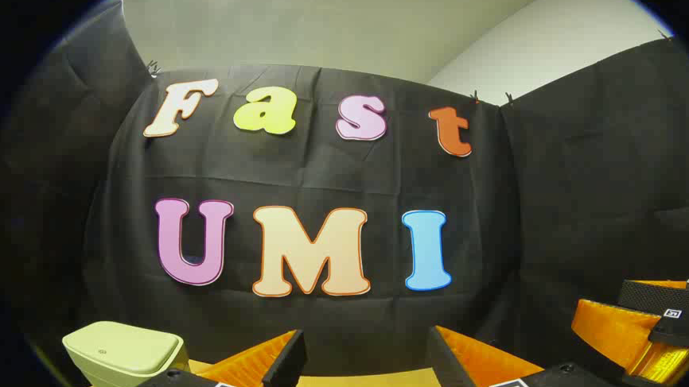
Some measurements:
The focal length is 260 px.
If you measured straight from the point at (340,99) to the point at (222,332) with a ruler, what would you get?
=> Approximately 39.4 inches.
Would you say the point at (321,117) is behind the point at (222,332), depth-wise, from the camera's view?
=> Yes.
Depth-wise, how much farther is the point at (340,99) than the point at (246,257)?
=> Approximately 9.1 inches.
